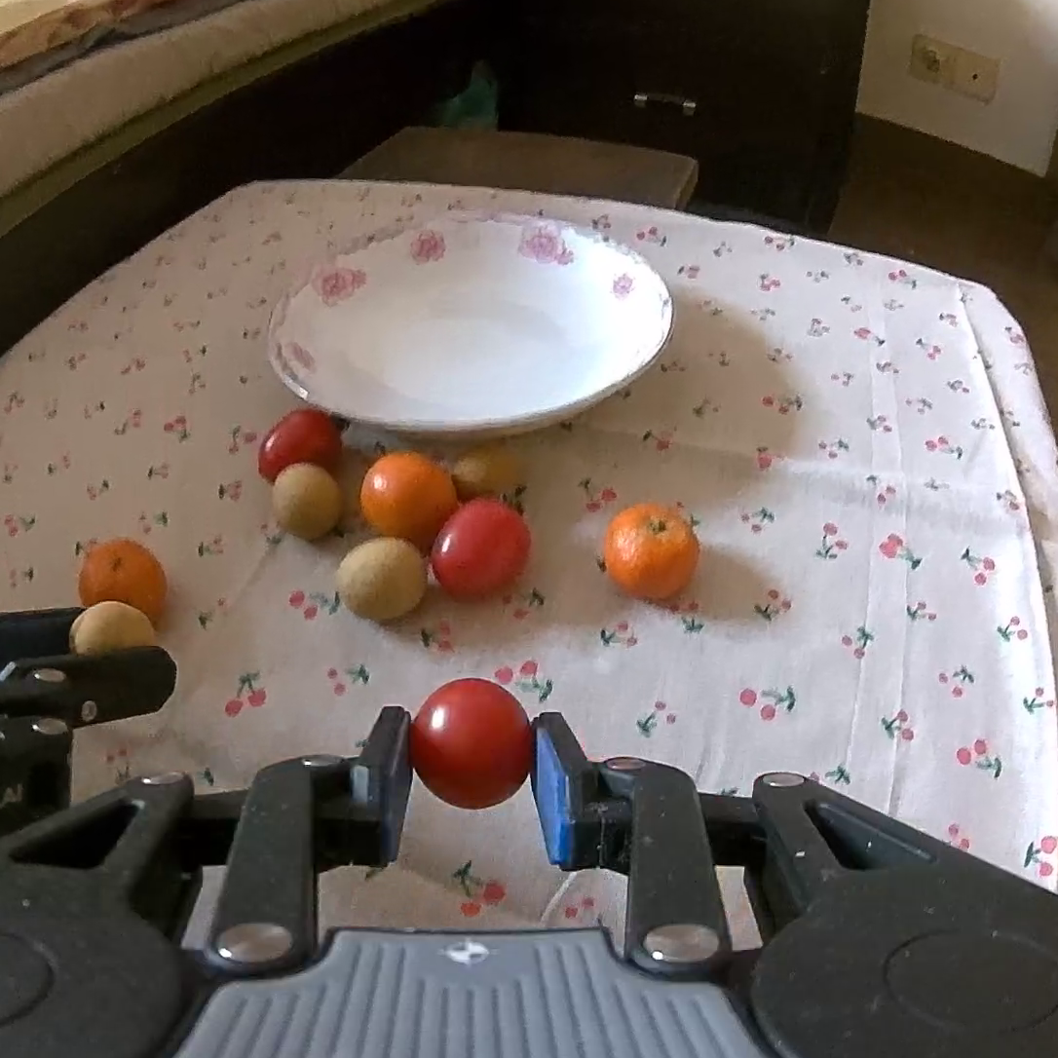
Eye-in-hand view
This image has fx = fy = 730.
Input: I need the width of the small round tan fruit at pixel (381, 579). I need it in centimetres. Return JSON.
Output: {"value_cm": 3}
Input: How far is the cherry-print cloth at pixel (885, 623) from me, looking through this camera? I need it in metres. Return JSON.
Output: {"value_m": 0.23}
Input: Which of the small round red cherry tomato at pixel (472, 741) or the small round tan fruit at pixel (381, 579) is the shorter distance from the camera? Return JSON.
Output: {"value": "small round red cherry tomato"}
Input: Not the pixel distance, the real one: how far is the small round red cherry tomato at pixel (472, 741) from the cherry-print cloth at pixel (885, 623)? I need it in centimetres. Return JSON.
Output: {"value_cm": 18}
